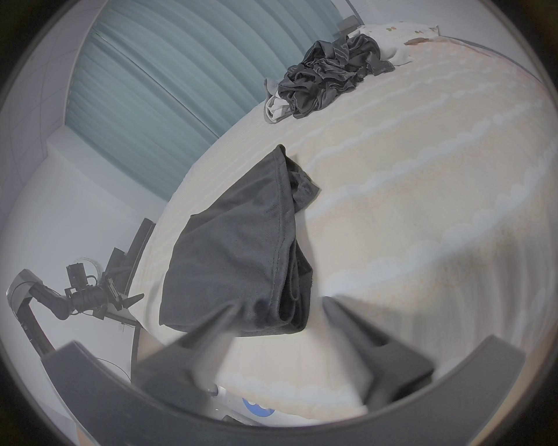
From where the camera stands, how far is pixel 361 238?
10.6cm

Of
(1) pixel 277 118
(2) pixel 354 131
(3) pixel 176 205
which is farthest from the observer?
(3) pixel 176 205

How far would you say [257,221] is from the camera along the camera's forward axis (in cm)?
18.1

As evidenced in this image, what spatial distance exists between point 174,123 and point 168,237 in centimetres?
156.0

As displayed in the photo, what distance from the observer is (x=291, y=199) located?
0.15 meters

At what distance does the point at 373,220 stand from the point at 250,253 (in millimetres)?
124

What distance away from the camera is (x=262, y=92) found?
112.6cm

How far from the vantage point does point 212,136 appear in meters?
1.46

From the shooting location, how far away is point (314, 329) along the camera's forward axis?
0.09 metres

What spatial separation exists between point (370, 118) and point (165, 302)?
0.47 m

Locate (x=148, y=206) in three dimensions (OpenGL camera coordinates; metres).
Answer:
(-2.094, 0.266, -1.946)

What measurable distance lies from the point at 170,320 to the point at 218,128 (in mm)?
1748

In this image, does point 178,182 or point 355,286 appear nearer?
point 355,286

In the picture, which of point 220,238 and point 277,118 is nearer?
point 220,238

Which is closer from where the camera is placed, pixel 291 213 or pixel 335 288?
pixel 335 288

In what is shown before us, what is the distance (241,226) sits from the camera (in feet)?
0.64

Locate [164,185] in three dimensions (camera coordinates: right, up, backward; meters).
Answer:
(-1.779, 0.583, -1.962)

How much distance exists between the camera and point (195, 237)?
0.26 m

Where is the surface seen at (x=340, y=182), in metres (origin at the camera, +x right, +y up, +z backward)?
(0.064, 0.042, -0.145)

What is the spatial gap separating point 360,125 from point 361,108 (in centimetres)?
5.5

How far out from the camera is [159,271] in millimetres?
406

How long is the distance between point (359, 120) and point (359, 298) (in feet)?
0.75

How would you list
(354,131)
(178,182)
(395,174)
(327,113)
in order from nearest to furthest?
(395,174) → (354,131) → (327,113) → (178,182)
